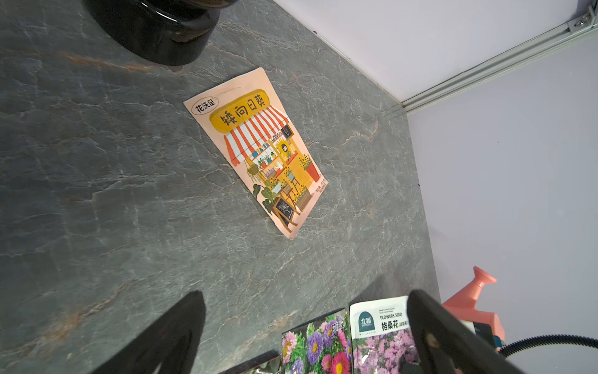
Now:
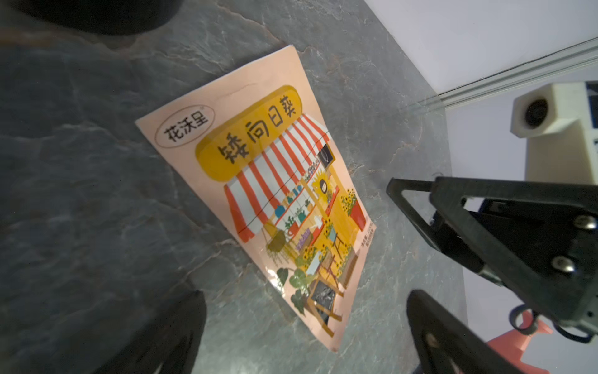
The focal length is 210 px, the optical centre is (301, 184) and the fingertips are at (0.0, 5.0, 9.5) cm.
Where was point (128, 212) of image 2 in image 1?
[181, 140]
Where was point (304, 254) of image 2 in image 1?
[270, 180]
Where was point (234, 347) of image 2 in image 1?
[230, 217]
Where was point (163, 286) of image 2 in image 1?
[195, 176]
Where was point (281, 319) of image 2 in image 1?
[257, 214]
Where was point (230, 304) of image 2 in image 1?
[228, 196]
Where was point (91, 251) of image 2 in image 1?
[167, 152]
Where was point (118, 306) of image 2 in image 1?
[177, 178]
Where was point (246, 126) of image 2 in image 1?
[235, 108]
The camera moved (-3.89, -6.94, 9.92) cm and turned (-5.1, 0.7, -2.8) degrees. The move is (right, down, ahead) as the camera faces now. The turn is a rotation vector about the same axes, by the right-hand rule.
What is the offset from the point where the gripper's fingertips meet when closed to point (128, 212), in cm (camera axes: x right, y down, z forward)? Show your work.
In image 1: (181, 140)
Lens distortion: small, but non-square pixels can throw off triangulation
Depth by eye ≈ 8.4 cm
Right of the camera = (x - centre x) × depth / focal length = (128 - 301) × 8.4 / 210 = -6.9 cm
Down from the camera = (y - centre y) × depth / focal length = (212 - 184) × 8.4 / 210 = 1.1 cm
From the fingertips = (right, down, depth) - fingertips = (-6.9, 1.1, 8.4) - (0.0, 5.0, 9.5) = (-6.9, -3.9, -1.1) cm
Between the fingers? no
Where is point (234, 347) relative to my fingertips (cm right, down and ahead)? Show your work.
In image 1: (230, 217)
Lens distortion: small
Without the rotation = (230, 217) rotated by (5.1, -0.7, 2.8) degrees = (227, 195)
Shift in y = 195 - 347 = -152 px
Pixels from centre = 195 - 184 = 11 px
Depth = (focal length × move down - pixels from centre × move ahead) / shift = (210 × (-6.94) - 11 × 9.92) / (-152) = (-1457.4 - 109.12) / (-152) = -1566.52 / (-152) = 10.3 cm
Right of the camera ≈ -3.3 cm
Down from the camera ≈ 7.5 cm
From the fingertips = (right, down, depth) - fingertips = (-3.3, 7.5, 10.3) - (0.0, 5.0, 9.5) = (-3.3, 2.5, 0.8) cm
Between the fingers? no
